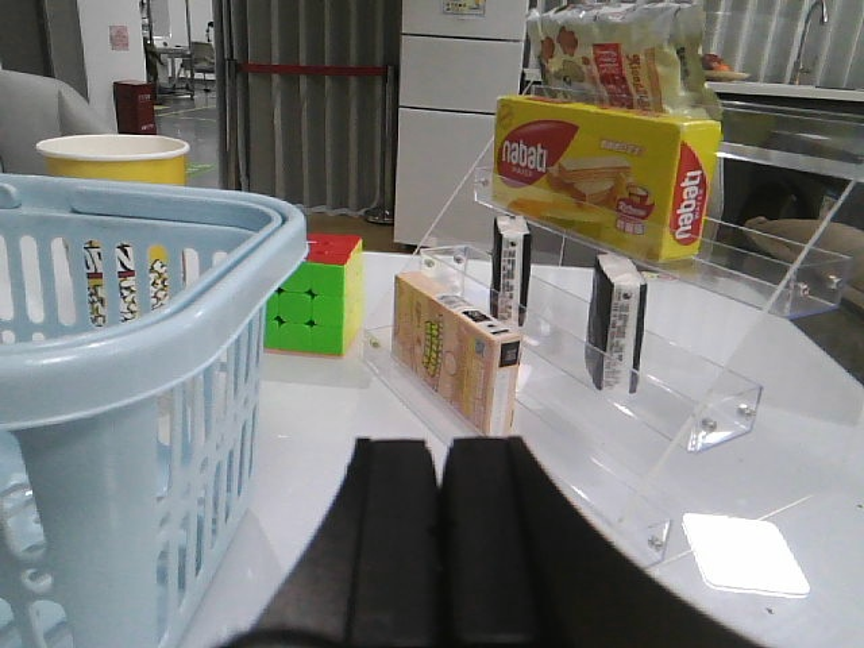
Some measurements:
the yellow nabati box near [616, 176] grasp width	9cm
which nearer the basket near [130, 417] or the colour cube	the basket
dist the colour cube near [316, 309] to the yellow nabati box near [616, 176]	28cm
